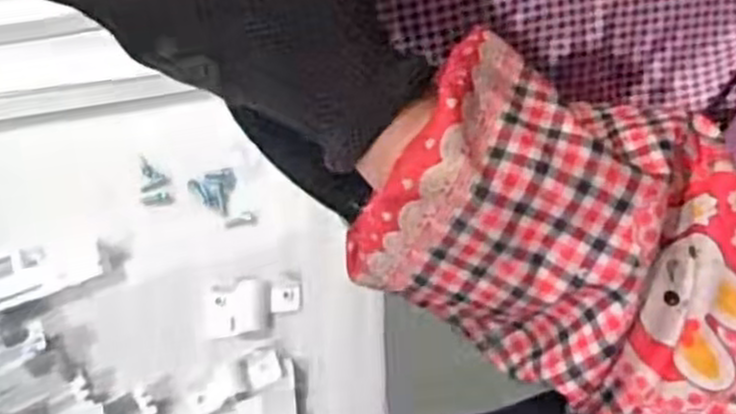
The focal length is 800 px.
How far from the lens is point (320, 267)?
766 mm

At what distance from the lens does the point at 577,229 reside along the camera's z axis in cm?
23.8

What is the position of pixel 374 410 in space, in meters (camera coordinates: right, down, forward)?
(0.006, 0.171, 0.670)

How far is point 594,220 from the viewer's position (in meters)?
0.24

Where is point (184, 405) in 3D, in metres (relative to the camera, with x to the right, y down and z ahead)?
(-0.162, 0.177, 0.724)

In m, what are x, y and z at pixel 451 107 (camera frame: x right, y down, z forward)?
(0.025, -0.029, 0.234)

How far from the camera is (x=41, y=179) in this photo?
2.746 ft

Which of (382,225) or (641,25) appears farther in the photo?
(641,25)

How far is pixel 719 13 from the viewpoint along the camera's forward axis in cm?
37.2

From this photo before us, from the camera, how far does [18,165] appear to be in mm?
845

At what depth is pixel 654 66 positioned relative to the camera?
1.225 feet

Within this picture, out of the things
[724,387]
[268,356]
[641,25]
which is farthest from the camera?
[268,356]

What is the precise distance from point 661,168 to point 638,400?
0.247 feet

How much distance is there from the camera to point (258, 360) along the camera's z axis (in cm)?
73.0

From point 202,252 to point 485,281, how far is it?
1.884 ft

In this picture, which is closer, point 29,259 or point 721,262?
point 721,262

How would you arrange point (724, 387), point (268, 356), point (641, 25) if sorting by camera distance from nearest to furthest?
point (724, 387) < point (641, 25) < point (268, 356)

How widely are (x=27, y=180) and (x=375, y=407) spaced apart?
0.43 meters

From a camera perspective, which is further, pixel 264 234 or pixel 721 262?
pixel 264 234

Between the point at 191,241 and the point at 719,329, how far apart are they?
62.5cm

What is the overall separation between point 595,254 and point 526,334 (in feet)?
0.16

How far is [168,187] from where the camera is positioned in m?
0.82

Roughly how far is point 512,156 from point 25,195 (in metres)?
0.71
